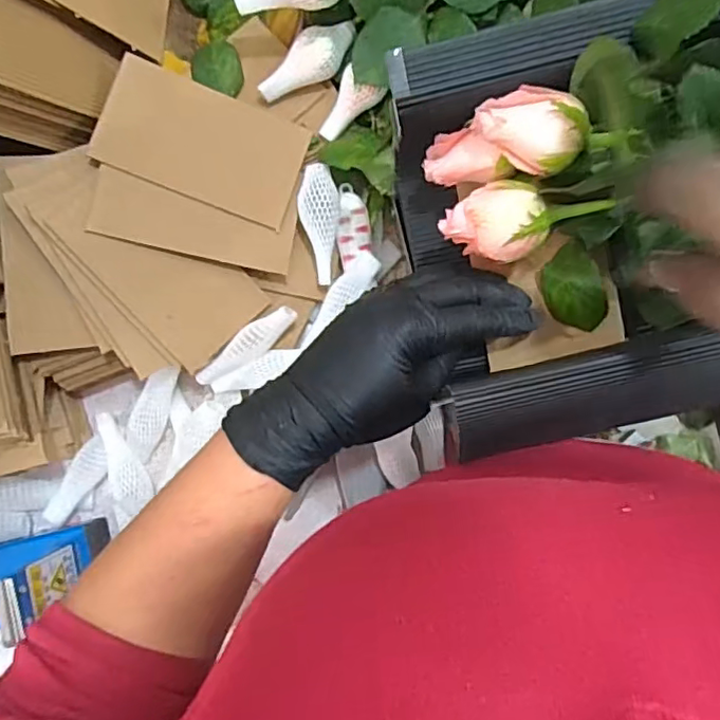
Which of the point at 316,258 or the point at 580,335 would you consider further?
the point at 316,258

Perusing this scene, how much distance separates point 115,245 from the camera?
1.431 ft

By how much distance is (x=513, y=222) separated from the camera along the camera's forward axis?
295 millimetres

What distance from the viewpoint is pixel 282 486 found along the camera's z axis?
312mm

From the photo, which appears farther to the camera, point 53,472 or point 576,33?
point 53,472

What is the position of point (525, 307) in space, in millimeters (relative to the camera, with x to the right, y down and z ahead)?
(93, -30, 345)

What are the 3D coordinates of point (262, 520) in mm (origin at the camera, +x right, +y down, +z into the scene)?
(-47, 79, 306)

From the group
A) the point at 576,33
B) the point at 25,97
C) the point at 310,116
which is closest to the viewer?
the point at 576,33

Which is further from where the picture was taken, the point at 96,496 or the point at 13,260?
the point at 96,496

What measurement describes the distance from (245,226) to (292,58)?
0.125 metres

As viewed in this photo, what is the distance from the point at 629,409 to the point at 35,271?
0.435 m

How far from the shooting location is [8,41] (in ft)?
1.292

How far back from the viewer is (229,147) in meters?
0.454

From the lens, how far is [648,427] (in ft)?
1.596

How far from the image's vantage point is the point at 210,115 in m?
0.450

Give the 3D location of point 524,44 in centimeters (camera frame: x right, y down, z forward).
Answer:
(8.0, -15.3, 29.8)

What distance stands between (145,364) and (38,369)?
0.086 m

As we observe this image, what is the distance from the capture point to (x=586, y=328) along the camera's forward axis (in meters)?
0.359

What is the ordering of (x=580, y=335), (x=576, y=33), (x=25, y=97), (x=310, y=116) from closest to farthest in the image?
(x=576, y=33) → (x=580, y=335) → (x=25, y=97) → (x=310, y=116)

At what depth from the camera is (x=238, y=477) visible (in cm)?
30.5

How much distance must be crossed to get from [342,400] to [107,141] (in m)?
0.274

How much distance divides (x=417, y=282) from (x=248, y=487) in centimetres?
13.5

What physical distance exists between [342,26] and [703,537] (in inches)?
16.34
